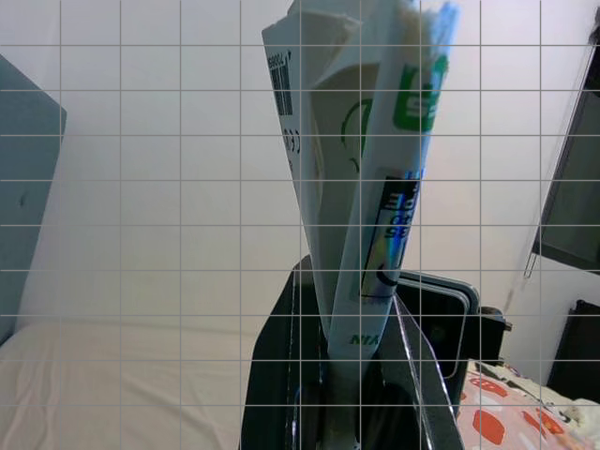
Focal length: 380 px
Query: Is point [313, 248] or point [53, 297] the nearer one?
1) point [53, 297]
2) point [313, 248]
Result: 2
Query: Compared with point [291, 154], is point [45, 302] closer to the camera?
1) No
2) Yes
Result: 1
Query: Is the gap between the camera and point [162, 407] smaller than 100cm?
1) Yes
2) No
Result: 1
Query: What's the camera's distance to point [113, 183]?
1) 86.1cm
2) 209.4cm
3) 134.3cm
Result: 1
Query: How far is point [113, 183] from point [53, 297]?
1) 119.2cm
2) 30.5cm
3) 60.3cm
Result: 2
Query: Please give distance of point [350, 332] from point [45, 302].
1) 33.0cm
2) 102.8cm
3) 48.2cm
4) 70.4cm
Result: 2
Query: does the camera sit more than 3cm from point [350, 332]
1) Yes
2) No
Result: 1
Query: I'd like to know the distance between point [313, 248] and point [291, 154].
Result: 1.9cm
